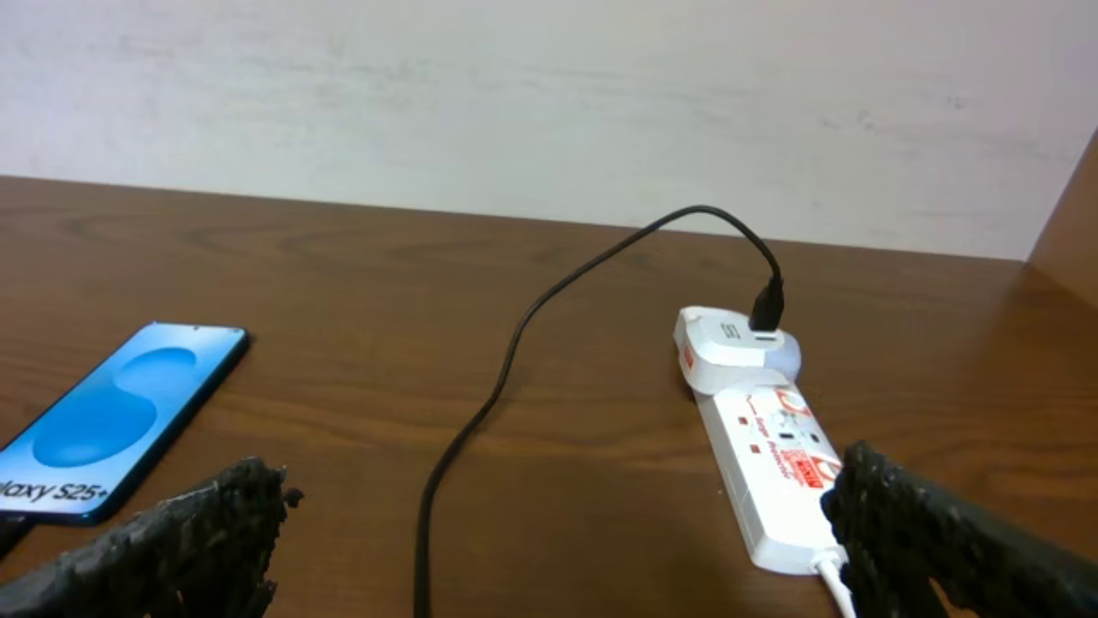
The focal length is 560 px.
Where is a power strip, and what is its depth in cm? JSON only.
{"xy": [738, 363], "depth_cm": 33.2}
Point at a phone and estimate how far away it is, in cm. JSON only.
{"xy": [78, 460], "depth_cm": 28.0}
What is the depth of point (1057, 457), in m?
0.349
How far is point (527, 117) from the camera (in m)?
0.566
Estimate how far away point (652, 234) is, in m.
0.606
